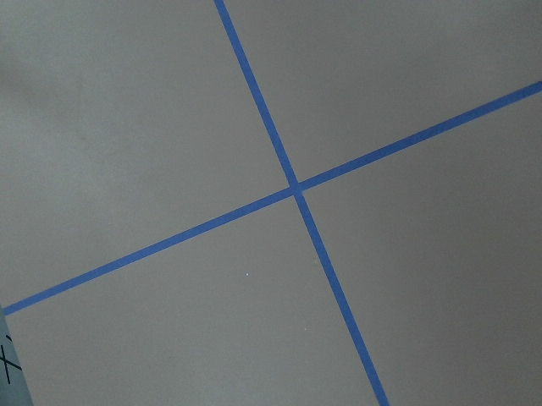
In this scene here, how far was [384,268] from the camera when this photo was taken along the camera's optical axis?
0.414 meters

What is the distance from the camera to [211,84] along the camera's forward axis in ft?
1.468

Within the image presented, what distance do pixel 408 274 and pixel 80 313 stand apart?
1.246 ft

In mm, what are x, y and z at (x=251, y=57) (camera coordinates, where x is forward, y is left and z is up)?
(440, 22, 165)

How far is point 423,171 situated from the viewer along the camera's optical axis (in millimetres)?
409

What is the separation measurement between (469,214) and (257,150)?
23.2 cm

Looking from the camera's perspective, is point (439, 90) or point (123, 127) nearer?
point (439, 90)

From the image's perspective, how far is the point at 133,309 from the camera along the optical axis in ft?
1.505

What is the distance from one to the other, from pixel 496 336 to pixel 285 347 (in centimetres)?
21.5

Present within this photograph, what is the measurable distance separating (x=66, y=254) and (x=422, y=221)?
411mm

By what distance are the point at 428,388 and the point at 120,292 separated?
1.165 feet

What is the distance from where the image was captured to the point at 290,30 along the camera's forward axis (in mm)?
434

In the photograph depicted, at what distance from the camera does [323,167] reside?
42.5 cm

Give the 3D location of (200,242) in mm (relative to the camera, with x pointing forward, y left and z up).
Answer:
(447, 80, -43)

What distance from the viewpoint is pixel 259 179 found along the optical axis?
43.7cm

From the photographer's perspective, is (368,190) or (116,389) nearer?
(368,190)

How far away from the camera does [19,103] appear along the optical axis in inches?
19.22

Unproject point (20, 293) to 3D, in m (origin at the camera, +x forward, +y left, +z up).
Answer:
(0.483, 0.309, -0.109)

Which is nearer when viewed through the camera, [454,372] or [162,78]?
[454,372]

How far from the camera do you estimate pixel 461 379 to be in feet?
1.311

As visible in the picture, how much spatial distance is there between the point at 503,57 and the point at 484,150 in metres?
0.096
